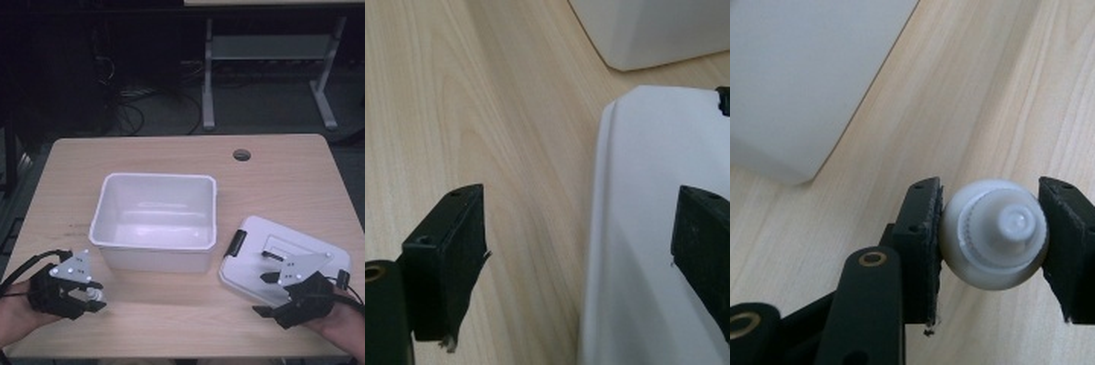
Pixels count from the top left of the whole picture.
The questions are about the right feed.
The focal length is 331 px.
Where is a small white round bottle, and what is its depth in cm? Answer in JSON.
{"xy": [997, 234], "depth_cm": 7.8}
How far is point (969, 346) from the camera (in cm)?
15.8
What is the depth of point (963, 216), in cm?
8.6
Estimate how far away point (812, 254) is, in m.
0.167
